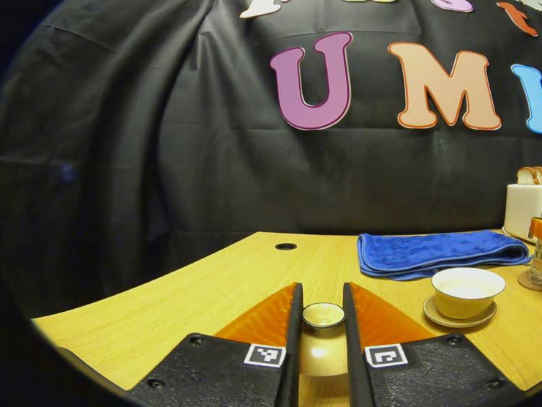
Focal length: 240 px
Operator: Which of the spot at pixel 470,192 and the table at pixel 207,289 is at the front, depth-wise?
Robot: the table at pixel 207,289
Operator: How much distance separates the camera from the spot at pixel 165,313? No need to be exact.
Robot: 245 millimeters
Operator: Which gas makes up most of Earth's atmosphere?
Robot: Nitrogen makes up most of Earth's atmosphere.
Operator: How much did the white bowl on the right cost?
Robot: I can't tell from the photo.
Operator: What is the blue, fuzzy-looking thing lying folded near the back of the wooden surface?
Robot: It is a folded blue towel.
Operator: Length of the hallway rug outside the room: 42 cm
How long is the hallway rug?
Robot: The hallway rug is 42 cm long.
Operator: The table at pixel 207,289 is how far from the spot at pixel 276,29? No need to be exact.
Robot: 890 millimeters
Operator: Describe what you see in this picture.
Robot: Your gripper, with orange and black fingers, is around a small cup on a light wooden table, with a white bowl on a saucer and a blue cloth nearby, and a black curtain with colorful letters behind.
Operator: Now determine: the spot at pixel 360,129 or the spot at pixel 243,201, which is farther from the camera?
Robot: the spot at pixel 243,201
